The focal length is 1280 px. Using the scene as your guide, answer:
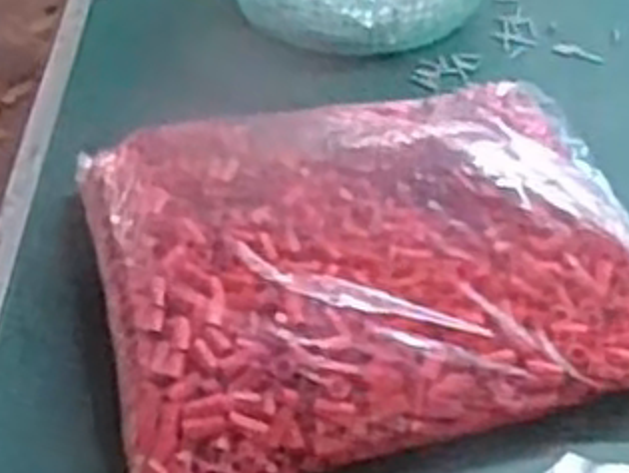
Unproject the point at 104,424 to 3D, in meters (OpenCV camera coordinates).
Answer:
(-0.118, 0.106, 0.733)

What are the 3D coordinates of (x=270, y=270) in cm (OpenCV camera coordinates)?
(-2.6, 2.0, 75.4)

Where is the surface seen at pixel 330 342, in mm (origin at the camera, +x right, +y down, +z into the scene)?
(9, 59, 708)

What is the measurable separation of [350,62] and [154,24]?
0.661ft

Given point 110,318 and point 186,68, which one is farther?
point 186,68

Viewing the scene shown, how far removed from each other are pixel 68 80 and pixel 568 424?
539mm

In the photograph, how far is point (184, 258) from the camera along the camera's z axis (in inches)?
29.76

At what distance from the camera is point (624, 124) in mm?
966

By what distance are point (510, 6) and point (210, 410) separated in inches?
22.60

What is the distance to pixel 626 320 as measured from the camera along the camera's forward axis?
75.0 centimetres

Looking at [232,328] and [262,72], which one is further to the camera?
[262,72]

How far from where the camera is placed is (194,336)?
2.335 feet

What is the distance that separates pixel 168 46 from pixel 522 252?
46.2 centimetres

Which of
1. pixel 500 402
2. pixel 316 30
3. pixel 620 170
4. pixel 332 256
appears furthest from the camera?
pixel 316 30

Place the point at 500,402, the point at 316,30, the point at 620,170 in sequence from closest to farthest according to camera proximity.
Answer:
the point at 500,402 → the point at 620,170 → the point at 316,30

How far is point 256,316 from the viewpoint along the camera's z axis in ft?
2.354

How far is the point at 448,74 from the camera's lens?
3.406 feet

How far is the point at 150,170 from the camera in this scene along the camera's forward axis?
83.2 cm

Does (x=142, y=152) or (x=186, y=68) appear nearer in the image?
(x=142, y=152)

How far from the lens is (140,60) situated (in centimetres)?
110.7

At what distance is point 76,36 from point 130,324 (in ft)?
1.514

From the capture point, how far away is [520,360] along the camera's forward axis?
71.4 cm

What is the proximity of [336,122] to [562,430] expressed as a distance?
274mm
